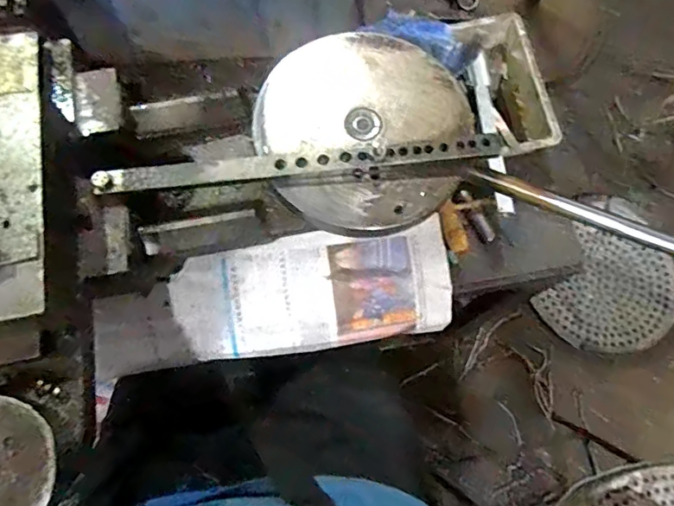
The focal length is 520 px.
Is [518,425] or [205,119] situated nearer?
[205,119]

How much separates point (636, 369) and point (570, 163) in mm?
558

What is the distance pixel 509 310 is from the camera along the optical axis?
124.8 cm

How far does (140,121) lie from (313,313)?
0.248 m

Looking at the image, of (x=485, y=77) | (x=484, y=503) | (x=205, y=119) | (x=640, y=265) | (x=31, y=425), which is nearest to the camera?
(x=31, y=425)

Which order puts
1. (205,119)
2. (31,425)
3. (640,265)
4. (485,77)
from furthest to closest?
(640,265) > (485,77) > (205,119) > (31,425)

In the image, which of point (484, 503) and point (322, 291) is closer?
point (322, 291)

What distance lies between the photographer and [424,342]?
1.219 metres

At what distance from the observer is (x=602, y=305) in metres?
1.285

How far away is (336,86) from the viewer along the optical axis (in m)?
0.471

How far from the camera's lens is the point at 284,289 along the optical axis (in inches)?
20.69

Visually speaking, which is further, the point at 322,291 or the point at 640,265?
the point at 640,265

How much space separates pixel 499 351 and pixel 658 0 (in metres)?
1.357

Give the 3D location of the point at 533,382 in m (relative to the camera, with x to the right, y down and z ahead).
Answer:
(0.459, 0.302, 1.221)

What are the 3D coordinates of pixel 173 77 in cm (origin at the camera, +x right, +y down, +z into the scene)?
(-20.2, -21.7, 63.2)

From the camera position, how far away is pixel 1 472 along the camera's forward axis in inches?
13.60

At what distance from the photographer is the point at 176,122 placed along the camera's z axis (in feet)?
1.589

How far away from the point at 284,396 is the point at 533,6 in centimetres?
136.1

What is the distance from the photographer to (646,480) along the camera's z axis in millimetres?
551

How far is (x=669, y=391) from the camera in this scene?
1.226 meters

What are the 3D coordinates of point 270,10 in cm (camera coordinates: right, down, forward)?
(-7.6, -27.5, 58.1)

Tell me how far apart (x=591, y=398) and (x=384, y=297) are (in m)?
0.924

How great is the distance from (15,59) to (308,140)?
268 millimetres
